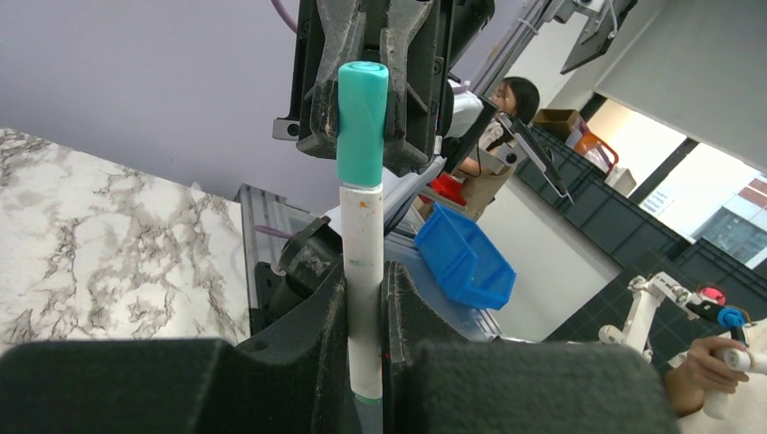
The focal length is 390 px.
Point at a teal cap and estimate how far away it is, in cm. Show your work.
Pixel: (363, 76)
Endpoints: (339, 123), (383, 124)
Apparent size = sqrt((383 - 339)^2 + (124 - 123)^2) = 44 px
Real size: about 1.1 cm
Depth = focal length * real size / apparent size = 390 * 1.1 / 44 = 9.8 cm
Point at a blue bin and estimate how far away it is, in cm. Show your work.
Pixel: (446, 250)
Endpoints: (428, 219), (500, 308)
Apparent size = sqrt((500 - 428)^2 + (308 - 219)^2) = 114 px
Real size: about 26.0 cm
Depth = focal length * real size / apparent size = 390 * 26.0 / 114 = 88.9 cm
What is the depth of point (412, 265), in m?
0.877
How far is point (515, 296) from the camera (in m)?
2.377
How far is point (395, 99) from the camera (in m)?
0.101
